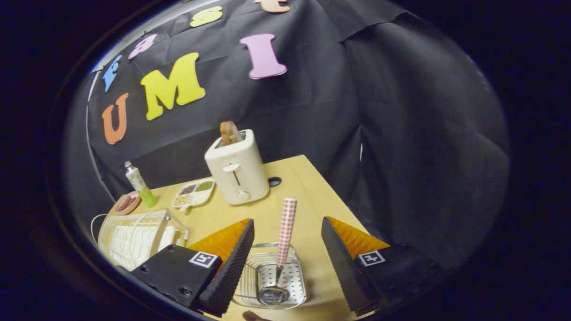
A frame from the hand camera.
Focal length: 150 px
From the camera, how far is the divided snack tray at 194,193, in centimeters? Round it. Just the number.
44
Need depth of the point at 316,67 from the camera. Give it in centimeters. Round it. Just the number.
54
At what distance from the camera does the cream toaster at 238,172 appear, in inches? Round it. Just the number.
12
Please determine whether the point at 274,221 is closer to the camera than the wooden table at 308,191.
Yes
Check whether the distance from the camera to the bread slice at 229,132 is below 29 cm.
No
